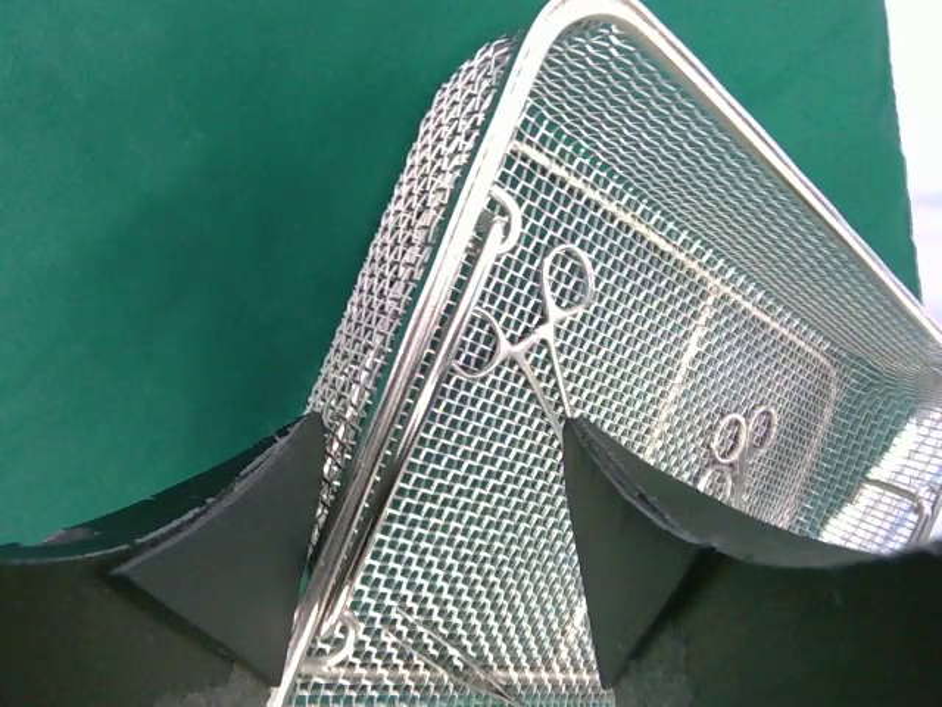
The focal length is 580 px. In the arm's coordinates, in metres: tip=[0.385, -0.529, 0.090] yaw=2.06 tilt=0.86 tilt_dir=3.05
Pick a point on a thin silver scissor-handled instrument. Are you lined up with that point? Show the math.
Thin silver scissor-handled instrument: pixel (741, 438)
Going straight down, the gripper lands at: (366, 382)
Offset right in the image: about 0.211 m
Offset up in the image: about -0.057 m
Image right, in the arm's axes = (cos(yaw), sin(yaw)) = (cos(2.06), sin(2.06)) = (-0.470, 0.883)
Image up, in the arm's axes = (-sin(yaw), cos(yaw)) = (-0.883, -0.470)
Move = offset right * image right + offset up * image up = 0.211 * (-0.470, 0.883) + (-0.057) * (-0.883, -0.470) = (-0.049, 0.213) m
Target = tip + move = (0.385, -0.529) + (-0.049, 0.213) = (0.336, -0.316) m
Distance to move = sqrt((-0.049)^2 + 0.213^2) = 0.219 m
Lined up (within 0.02 m)? 0.219 >= 0.02, so no
